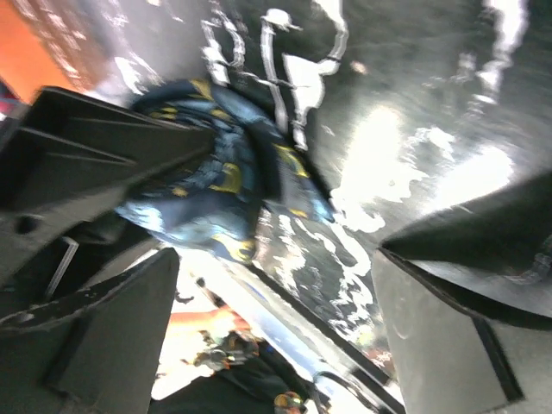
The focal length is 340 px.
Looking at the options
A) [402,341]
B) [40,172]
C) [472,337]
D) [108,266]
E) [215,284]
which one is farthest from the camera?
[215,284]

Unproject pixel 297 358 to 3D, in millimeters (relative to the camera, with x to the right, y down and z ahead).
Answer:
(35, 289, 659)

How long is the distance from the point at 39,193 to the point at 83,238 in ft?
0.138

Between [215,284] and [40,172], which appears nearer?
[40,172]

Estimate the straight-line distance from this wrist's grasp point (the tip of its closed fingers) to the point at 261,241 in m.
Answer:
0.123

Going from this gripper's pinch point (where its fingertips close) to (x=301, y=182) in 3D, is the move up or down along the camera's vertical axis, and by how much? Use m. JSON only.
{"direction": "up", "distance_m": 0.032}

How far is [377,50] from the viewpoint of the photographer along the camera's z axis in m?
0.082

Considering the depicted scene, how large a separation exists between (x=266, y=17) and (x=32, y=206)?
11.1 cm

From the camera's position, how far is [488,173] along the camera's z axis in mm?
84

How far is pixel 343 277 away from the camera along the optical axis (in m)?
0.202

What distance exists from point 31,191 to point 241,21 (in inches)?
4.12

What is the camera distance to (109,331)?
0.089m

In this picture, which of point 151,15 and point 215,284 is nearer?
point 151,15

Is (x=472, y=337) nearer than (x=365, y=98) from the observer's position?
Yes

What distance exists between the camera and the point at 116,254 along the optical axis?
0.175 metres

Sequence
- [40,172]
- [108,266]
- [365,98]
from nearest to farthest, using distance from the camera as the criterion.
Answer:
[365,98] → [40,172] → [108,266]

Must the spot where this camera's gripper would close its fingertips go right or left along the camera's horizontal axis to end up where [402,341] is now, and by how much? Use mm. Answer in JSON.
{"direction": "right", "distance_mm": 44}

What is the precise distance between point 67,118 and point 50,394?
4.97 inches

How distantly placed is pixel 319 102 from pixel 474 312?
0.243 feet

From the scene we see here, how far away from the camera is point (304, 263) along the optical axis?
23.5 centimetres

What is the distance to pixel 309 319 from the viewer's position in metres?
0.350

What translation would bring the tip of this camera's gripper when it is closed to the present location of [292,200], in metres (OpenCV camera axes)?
(0.008, -0.024, 0.019)

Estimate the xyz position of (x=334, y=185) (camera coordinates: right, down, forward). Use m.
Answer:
(0.022, -0.010, 0.138)

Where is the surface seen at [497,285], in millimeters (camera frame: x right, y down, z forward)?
(72, 25, 110)

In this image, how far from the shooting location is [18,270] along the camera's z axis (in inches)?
5.31

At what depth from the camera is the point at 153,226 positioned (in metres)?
0.144

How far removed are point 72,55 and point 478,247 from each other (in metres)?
0.332
